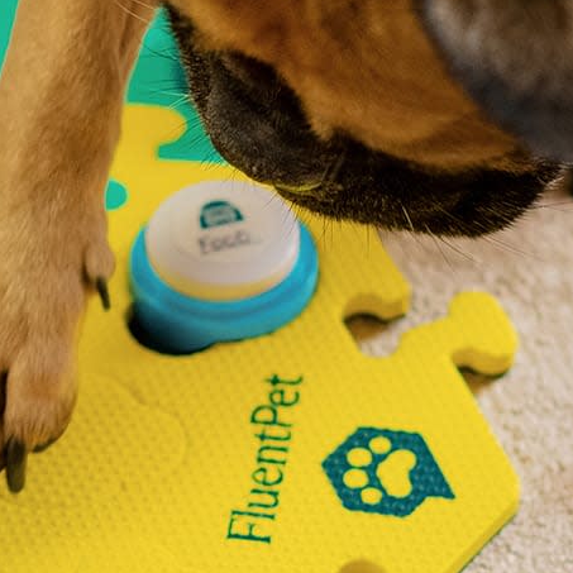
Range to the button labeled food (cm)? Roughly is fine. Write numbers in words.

Fifty-two centimetres.

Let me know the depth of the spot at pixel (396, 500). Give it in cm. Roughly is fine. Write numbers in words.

Fifty centimetres.

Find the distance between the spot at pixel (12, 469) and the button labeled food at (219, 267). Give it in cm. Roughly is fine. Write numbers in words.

Seven centimetres.

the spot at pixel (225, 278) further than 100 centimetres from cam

No.

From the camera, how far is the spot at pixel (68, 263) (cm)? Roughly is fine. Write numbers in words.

Fifty-one centimetres.

